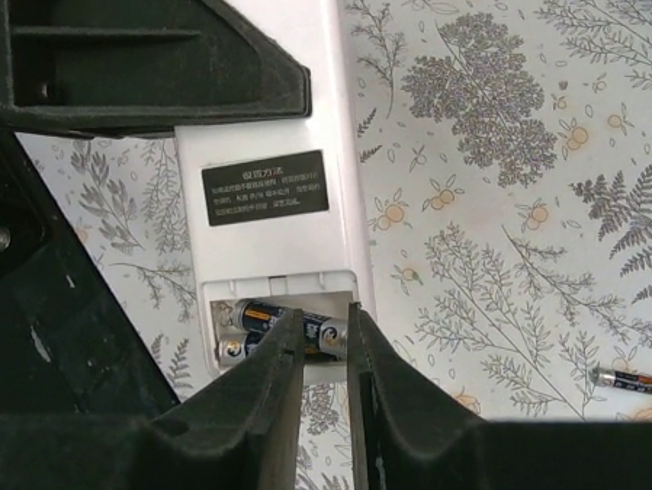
Question: How far does the point at <192, 66> lie from the point of view of this shot, in cm?
Answer: ~16 cm.

Question: is the camera less than 90 cm away from the point at <167, 181>
Answer: Yes.

Question: Locate a loose battery and estimate the distance from the camera (cm).
Answer: <633, 380>, 33 cm

